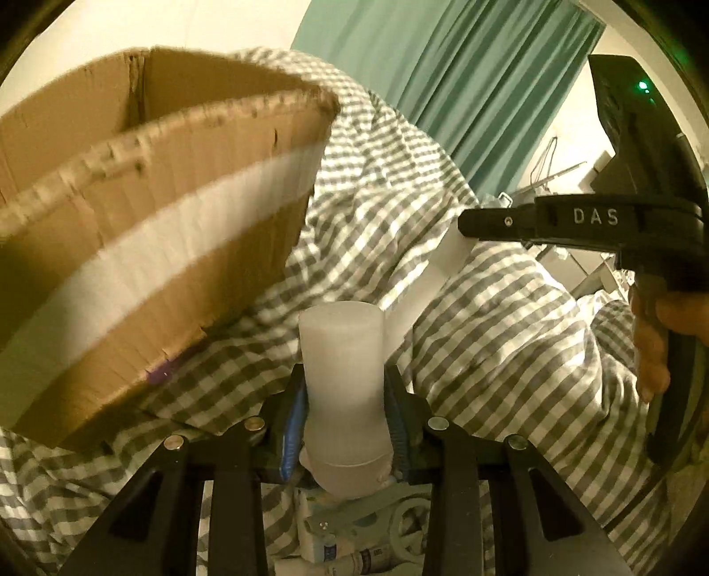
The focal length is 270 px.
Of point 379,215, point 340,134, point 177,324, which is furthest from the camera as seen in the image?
point 340,134

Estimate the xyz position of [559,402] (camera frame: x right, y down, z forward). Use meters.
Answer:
(0.152, 0.071, 0.138)

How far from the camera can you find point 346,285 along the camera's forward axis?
0.259 meters

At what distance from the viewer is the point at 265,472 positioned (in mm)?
61

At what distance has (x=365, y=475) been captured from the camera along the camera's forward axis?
0.109 metres

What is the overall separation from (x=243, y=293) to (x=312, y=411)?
103 mm

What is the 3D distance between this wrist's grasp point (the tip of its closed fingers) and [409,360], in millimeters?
104

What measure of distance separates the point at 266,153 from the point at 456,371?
7.51 inches

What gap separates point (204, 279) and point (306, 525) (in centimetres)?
16.7

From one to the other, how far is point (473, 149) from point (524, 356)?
6.938ft

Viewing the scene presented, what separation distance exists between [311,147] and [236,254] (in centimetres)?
6.8

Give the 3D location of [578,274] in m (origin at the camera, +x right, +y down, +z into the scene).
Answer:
(1.595, -0.188, 1.345)

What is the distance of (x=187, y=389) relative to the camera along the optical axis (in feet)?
0.530

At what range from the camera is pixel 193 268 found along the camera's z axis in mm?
110

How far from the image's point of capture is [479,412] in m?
0.170

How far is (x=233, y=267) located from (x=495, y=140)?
7.021ft

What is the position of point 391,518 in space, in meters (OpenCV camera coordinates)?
(0.033, 0.156, 0.147)

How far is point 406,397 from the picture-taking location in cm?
9.2

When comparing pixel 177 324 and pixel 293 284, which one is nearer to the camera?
pixel 177 324

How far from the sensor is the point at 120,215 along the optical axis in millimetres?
60

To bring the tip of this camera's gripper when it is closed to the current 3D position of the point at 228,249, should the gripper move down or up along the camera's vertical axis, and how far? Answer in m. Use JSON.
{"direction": "up", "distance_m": 0.061}

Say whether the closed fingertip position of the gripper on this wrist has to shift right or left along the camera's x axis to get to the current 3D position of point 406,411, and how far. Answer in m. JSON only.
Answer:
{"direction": "right", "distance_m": 0.020}

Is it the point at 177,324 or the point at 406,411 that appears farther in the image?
the point at 177,324

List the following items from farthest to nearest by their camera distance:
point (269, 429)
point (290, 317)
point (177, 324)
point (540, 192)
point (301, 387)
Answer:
point (540, 192) > point (290, 317) > point (177, 324) > point (301, 387) > point (269, 429)

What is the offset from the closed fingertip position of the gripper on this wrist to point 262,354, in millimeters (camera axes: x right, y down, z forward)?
(-63, 6, 69)

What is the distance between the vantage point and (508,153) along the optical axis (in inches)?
59.18

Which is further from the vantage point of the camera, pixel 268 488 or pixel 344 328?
pixel 268 488
